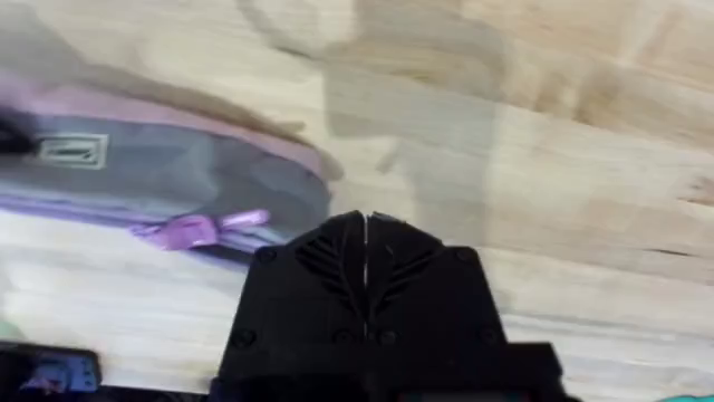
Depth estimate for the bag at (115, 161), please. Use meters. 0.251 meters
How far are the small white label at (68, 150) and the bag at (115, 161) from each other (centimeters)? 3.0 centimeters
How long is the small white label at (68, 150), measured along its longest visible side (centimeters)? 4.1 centimeters
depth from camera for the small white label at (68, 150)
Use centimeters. 25.1 centimeters
